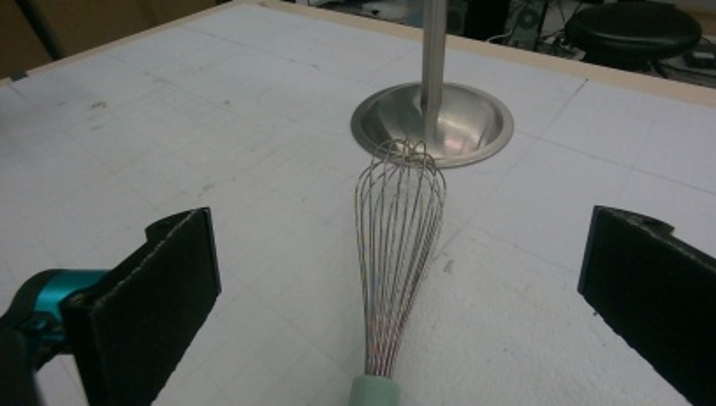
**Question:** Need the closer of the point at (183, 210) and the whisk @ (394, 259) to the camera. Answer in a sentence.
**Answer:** Between the whisk @ (394, 259) and the point at (183, 210), the nearer to the camera turns out to be the whisk @ (394, 259).

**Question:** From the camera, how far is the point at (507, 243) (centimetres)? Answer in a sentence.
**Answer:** In camera coordinates, the point at (507, 243) has a depth of 24.7 cm.

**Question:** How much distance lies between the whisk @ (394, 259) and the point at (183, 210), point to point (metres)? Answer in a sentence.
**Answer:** Taking depth into account, the whisk @ (394, 259) and the point at (183, 210) are 0.168 m apart.

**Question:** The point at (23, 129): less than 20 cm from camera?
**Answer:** no

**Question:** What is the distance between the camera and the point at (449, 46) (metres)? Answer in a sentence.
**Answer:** In this image, the depth of the point at (449, 46) is roughly 0.482 m.

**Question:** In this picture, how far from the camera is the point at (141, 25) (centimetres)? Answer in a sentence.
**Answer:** The range from the camera to the point at (141, 25) is 177.9 cm.

